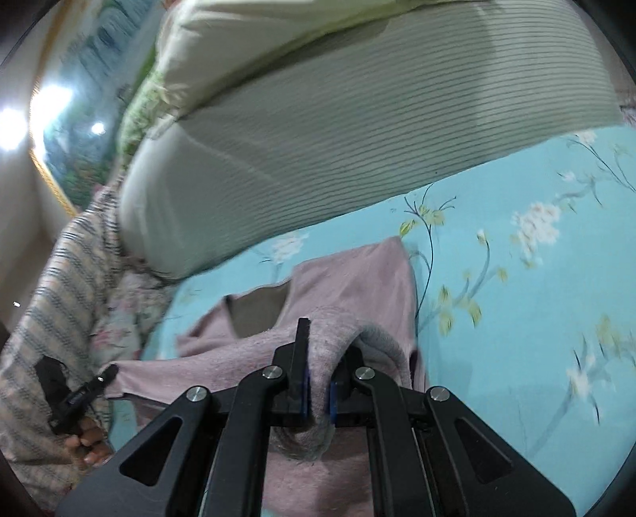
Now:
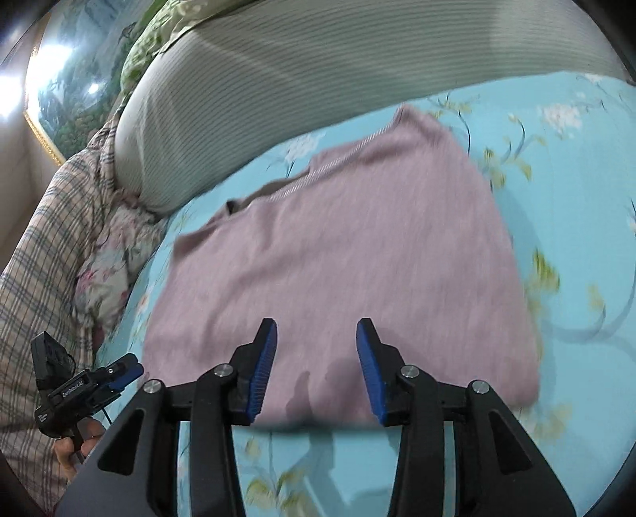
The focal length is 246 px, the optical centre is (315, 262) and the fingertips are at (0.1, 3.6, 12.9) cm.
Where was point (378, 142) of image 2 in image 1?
[348, 268]
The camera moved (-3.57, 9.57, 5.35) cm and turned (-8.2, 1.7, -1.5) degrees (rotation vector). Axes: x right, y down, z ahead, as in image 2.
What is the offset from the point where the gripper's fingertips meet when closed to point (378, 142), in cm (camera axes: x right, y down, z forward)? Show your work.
In image 1: (348, 268)
Lens distortion: too large to triangulate
Depth ≈ 23.7 cm
Right of the camera ≈ 6.9 cm
Down from the camera ≈ -12.9 cm
Offset = (right, down, depth) - fingertips = (6.9, -12.9, 23.7) - (0.1, 3.6, 12.9) = (6.8, -16.5, 10.8) cm
Would closing now pinch that exact spot? no
